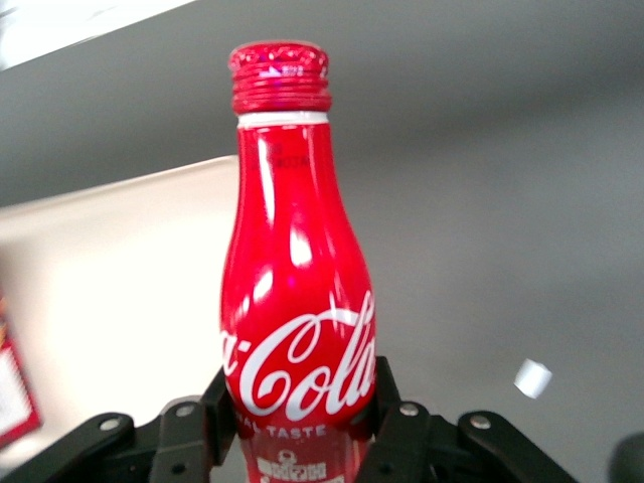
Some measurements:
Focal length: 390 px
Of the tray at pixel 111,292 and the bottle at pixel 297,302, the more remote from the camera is the tray.
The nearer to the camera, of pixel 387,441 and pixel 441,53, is pixel 387,441.
